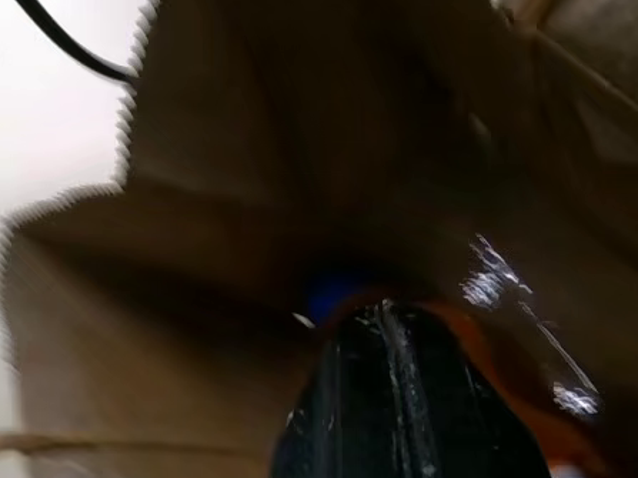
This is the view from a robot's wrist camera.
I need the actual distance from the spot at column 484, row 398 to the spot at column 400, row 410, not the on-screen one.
1.1 cm.
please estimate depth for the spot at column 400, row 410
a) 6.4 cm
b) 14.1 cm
a
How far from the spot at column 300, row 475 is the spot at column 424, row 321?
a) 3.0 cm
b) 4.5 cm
a
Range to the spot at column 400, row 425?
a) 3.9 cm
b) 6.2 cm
b
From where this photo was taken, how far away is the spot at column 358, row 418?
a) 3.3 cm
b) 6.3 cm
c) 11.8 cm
b
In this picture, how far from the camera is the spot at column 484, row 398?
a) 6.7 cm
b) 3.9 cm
a
